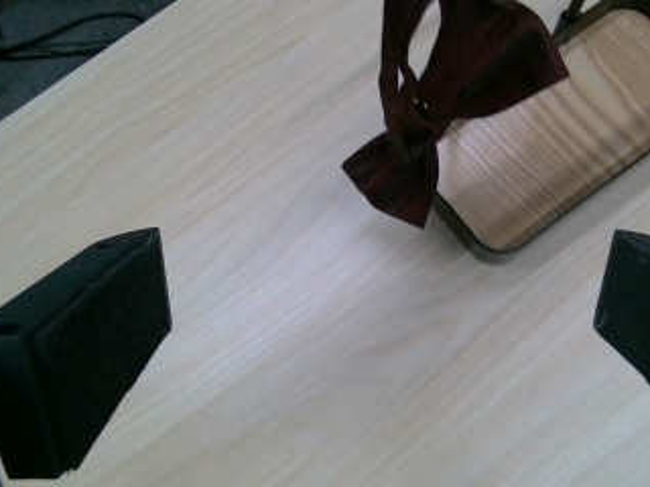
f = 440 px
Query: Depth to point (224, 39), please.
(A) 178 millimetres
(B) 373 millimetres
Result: (B) 373 millimetres
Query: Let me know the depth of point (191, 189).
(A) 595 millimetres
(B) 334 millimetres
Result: (B) 334 millimetres
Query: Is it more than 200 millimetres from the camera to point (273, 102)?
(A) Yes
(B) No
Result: (A) Yes
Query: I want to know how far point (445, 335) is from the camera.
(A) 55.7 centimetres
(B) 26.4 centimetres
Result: (B) 26.4 centimetres
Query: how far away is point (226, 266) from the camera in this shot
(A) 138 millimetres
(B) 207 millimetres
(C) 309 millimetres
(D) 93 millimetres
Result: (C) 309 millimetres
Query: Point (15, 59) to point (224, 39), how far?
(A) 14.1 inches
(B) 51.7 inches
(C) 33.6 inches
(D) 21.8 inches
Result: (B) 51.7 inches
